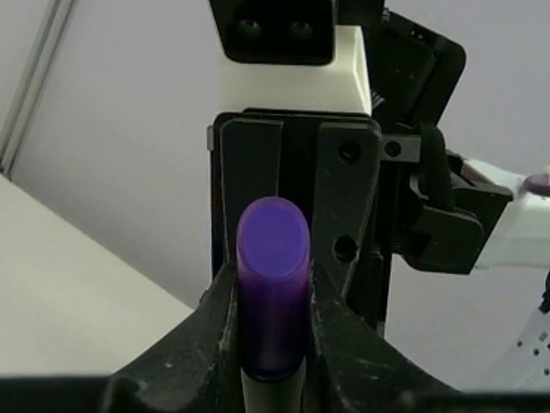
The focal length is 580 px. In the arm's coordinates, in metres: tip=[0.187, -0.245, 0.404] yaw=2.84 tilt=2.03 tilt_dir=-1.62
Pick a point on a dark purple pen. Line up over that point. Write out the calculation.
Dark purple pen: at (274, 239)
Going straight down, the gripper lands: below the image
Gap right in the image ~ -0.008 m
Gap up in the image ~ -0.020 m (as if seen from straight overhead; perspective puts the point's pixel above the landing spot)
Image right, in the arm's axes = (cos(yaw), sin(yaw)) = (cos(2.84), sin(2.84)) = (-0.955, 0.297)
Image up, in the arm's axes = (-sin(yaw), cos(yaw)) = (-0.297, -0.955)
Move = gap right * image right + gap up * image up = -0.008 * (-0.955, 0.297) + (-0.020) * (-0.297, -0.955) = (0.014, 0.017) m
New position = tip + move = (0.187, -0.245) + (0.014, 0.017) = (0.201, -0.228) m
Length of the move = sqrt(0.014**2 + 0.017**2) = 0.022 m
Lined up before moving (within 0.02 m)? 0.022 >= 0.02, so no
